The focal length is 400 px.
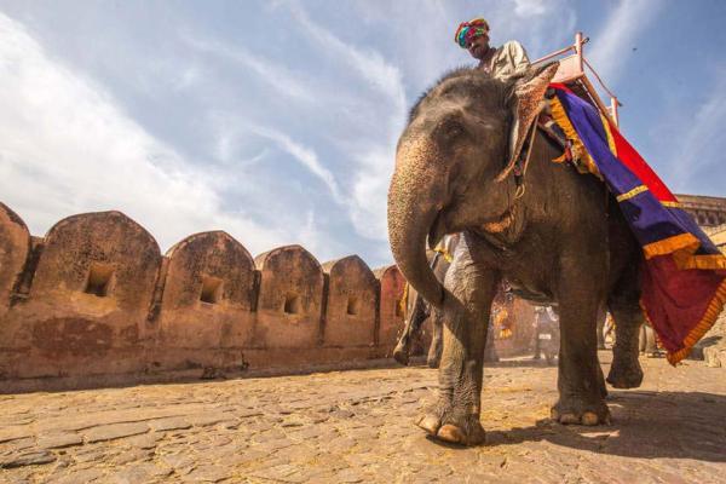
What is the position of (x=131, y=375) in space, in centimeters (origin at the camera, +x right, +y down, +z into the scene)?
(-370, 213, 642)

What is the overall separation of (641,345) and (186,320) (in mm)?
12439

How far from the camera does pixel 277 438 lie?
8.22ft

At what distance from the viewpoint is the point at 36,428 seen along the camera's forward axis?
9.17 ft

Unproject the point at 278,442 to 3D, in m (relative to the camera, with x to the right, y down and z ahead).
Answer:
(-0.50, 1.20, 2.41)

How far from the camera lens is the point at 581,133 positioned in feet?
9.07

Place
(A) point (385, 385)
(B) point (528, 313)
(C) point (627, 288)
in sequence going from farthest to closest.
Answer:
(B) point (528, 313) → (A) point (385, 385) → (C) point (627, 288)

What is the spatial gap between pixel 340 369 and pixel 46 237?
19.3ft

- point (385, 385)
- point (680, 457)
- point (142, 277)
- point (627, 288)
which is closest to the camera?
point (680, 457)

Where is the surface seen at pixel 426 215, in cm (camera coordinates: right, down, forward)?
(34, -14, 217)

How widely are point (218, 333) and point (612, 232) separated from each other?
6749 mm

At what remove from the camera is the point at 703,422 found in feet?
9.55

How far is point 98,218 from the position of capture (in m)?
6.75

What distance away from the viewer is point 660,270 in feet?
9.60

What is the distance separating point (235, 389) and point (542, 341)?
16802 millimetres

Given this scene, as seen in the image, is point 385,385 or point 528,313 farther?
point 528,313

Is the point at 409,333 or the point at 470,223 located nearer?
the point at 470,223

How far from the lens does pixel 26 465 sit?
2.02m

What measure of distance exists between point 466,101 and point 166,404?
3.85m

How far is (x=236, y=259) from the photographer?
822 cm

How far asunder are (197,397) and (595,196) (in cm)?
441

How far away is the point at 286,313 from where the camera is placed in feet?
28.8

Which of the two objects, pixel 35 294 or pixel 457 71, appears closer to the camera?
pixel 457 71
